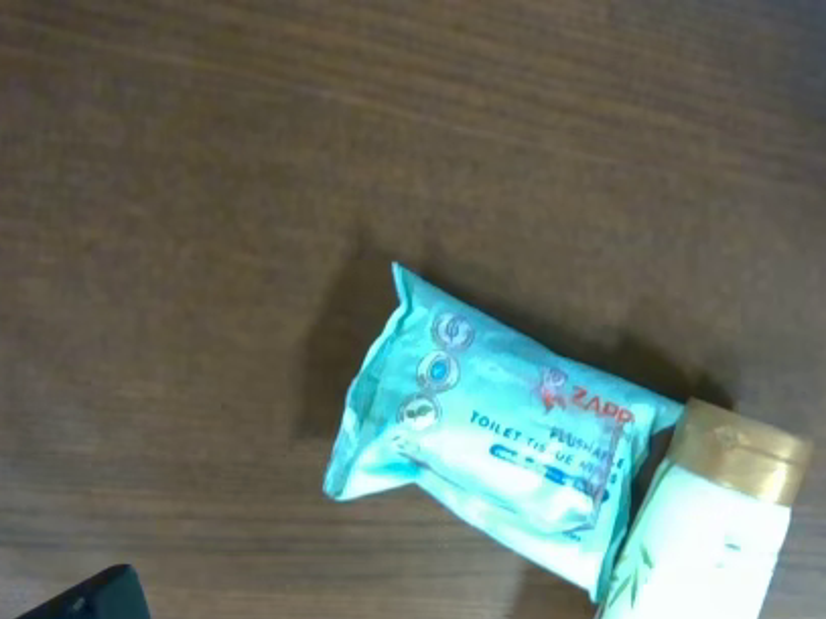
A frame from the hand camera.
the gold cap at column 727, row 447 width (real): 0.025 m
object length the gold cap at column 727, row 447: 0.049 m
distance the packet at column 484, row 419 to the gold cap at column 727, row 447: 0.088 m
